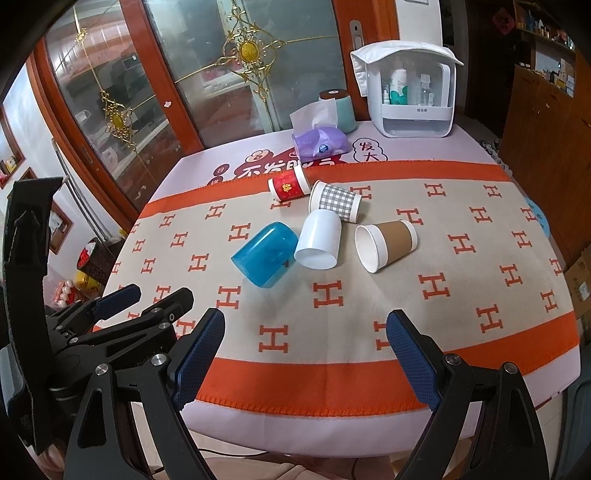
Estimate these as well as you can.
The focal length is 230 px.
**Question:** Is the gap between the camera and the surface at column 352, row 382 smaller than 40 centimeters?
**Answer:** yes

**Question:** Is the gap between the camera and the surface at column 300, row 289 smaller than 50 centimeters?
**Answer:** yes

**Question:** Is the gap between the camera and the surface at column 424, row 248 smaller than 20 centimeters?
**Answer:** no

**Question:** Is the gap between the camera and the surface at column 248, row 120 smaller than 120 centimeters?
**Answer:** yes

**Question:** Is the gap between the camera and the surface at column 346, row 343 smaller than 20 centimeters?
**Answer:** no

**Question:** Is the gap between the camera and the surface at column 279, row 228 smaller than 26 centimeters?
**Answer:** no

